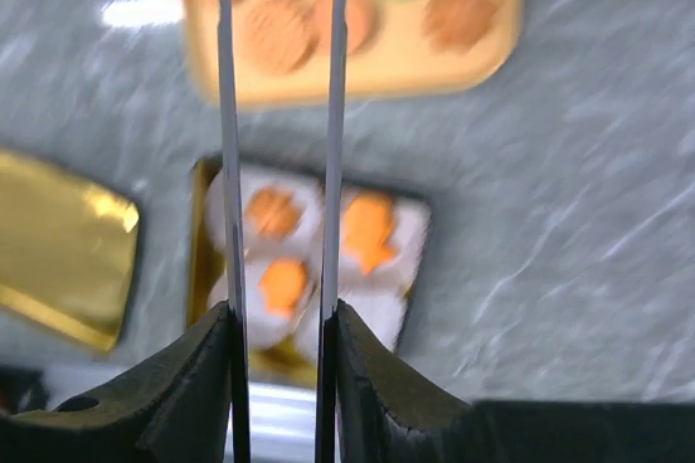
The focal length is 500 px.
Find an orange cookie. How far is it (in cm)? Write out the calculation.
Location: (280, 35)
Endpoints: (268, 0), (288, 72)
Apparent size = sqrt((288 - 268)^2 + (72 - 0)^2) = 75 px
Actual size ≈ 4.8 cm
Depth = focal length * actual size / apparent size = 500 * 4.8 / 75 = 32.0 cm
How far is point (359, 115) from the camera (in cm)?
35.6
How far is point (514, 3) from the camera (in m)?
0.301
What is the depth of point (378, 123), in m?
0.355
